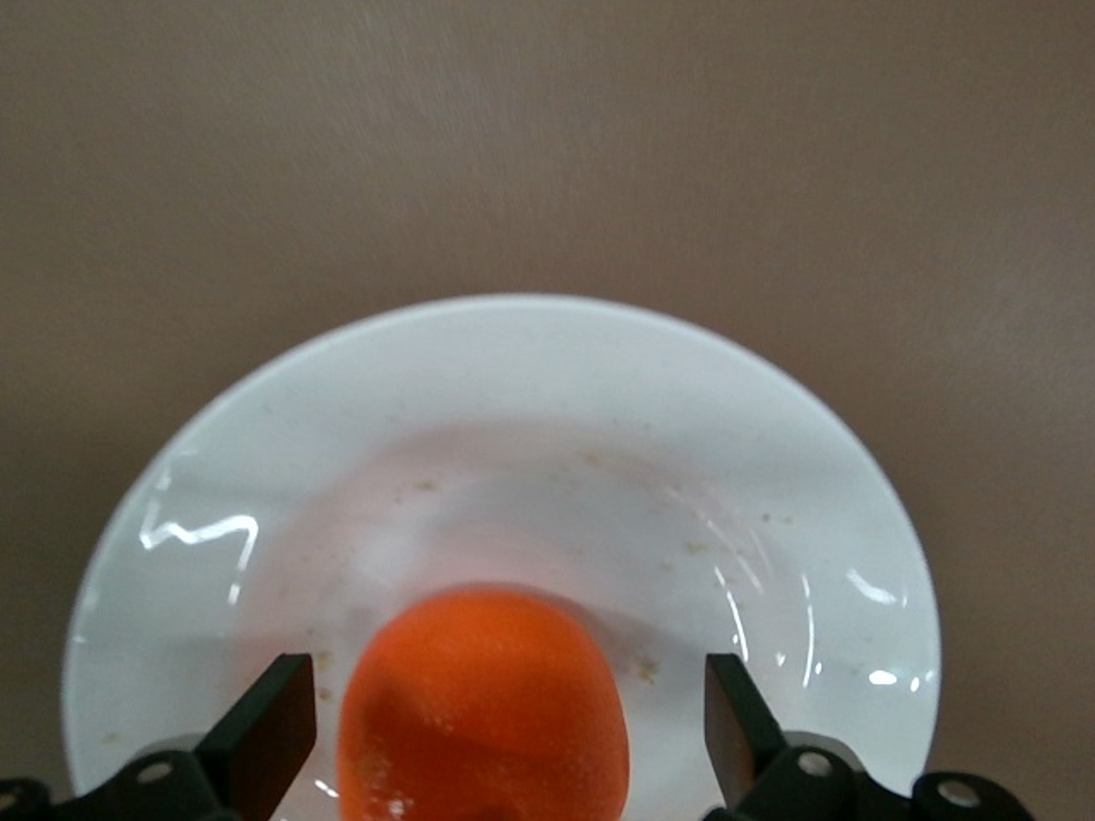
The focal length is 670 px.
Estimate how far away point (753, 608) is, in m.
0.194
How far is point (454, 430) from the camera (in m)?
0.171
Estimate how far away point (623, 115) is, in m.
0.172
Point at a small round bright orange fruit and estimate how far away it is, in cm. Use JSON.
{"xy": [483, 702], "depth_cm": 14.4}
